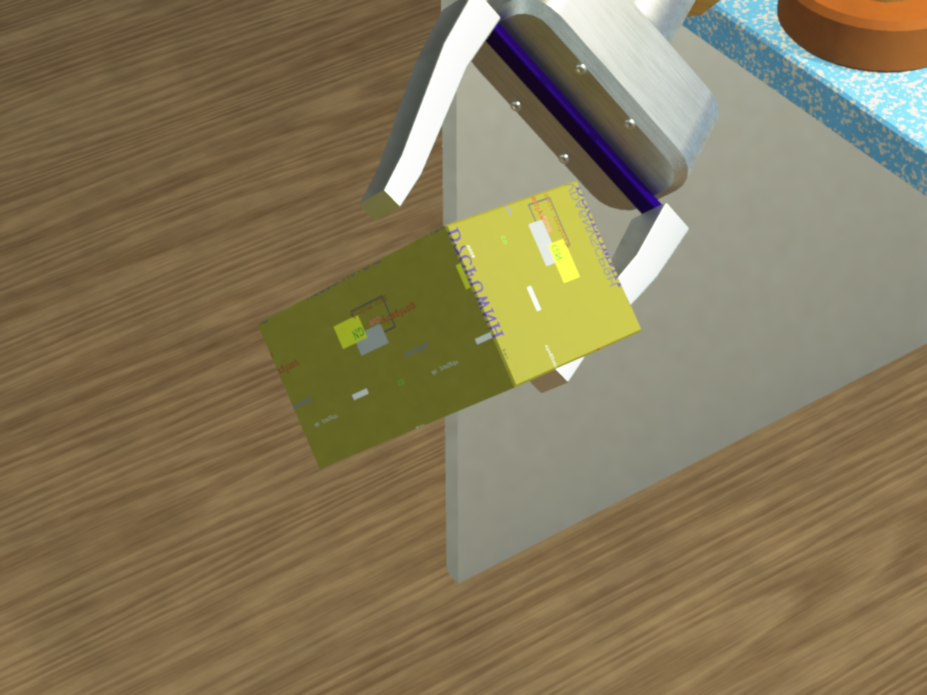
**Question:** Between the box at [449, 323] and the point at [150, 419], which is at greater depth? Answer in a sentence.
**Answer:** That would be the point at [150, 419].

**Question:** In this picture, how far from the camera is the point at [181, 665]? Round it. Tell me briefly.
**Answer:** 1.8 m, roughly.

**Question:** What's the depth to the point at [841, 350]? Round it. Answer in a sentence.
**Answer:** I'd estimate 2.0 m.

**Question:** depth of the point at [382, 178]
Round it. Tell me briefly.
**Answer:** Maybe 0.8 m.

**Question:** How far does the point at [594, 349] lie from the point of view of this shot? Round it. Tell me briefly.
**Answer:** Roughly 0.8 m from the viewpoint.

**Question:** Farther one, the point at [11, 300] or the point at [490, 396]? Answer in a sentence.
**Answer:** The farther one is the point at [11, 300].

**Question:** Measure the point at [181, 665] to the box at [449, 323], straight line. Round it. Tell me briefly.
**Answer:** About 1.1 m.

